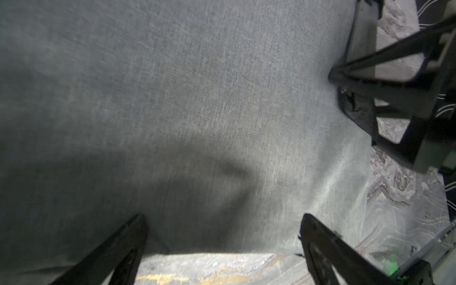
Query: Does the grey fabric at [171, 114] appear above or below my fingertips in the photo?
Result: above
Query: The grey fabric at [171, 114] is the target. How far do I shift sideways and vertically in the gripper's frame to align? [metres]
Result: left: 0.036 m; up: 0.053 m
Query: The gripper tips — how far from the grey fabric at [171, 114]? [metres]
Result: 0.075 m
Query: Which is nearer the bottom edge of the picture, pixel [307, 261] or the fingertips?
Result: pixel [307, 261]
